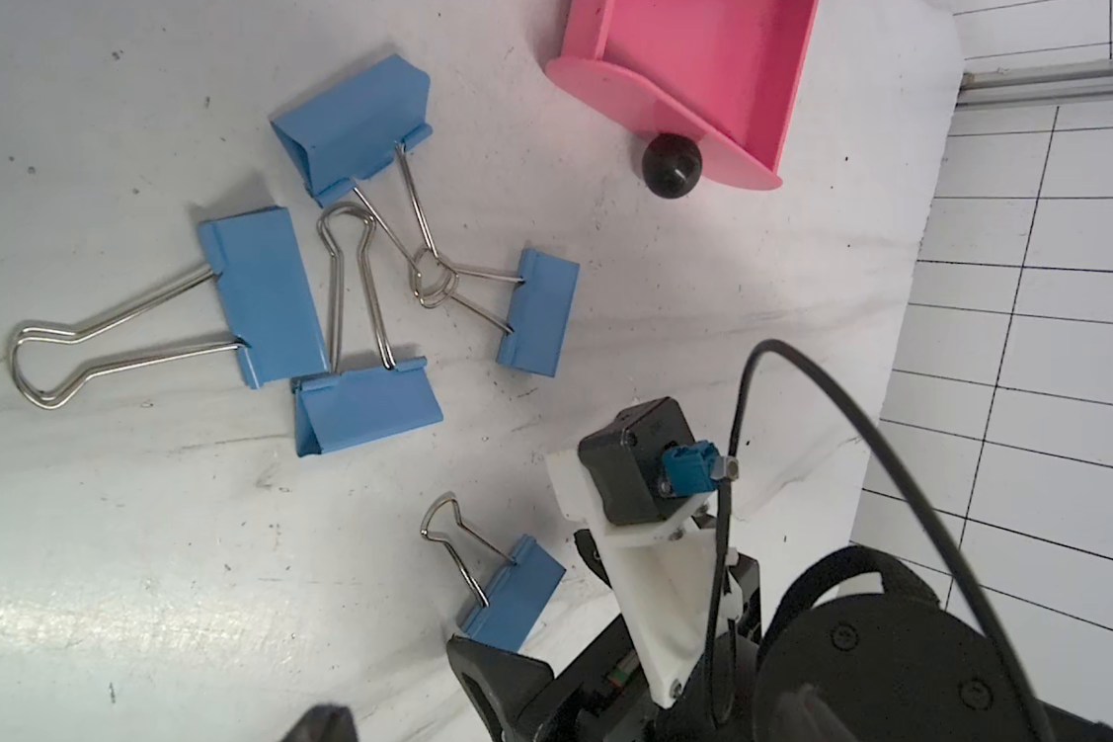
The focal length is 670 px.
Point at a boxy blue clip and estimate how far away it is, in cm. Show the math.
Location: (346, 131)
Edge pixels: (297, 164), (429, 89)
Span in the image = √((429 - 297)² + (164 - 89)²) = 152 px
Actual span ≈ 5.2 cm
Distance = focal length × actual span / span in the image = 670 × 5.2 / 152 = 22.9 cm
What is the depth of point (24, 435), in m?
0.179
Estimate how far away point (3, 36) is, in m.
0.164
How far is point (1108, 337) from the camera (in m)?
0.704
